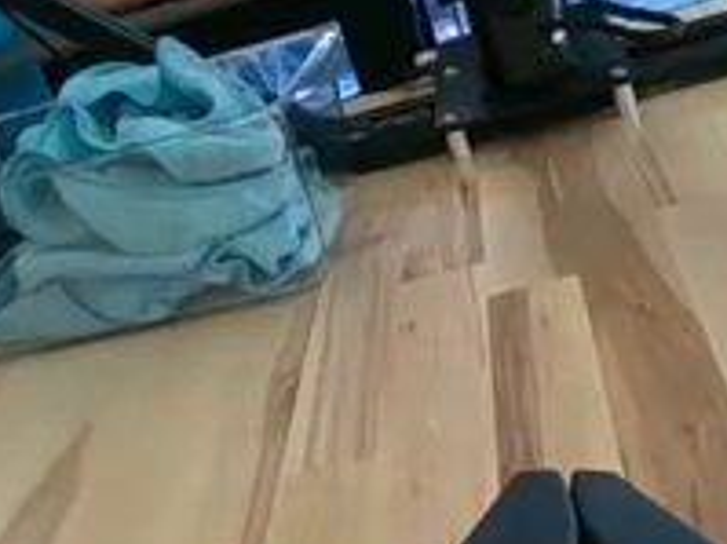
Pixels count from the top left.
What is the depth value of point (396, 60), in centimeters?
120.3 cm
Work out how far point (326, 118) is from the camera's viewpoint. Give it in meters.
0.801 m
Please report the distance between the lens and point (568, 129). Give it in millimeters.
728 mm
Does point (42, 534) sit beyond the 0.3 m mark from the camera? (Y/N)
Y
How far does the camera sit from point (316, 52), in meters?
1.228 m
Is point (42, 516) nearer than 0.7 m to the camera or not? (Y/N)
Y
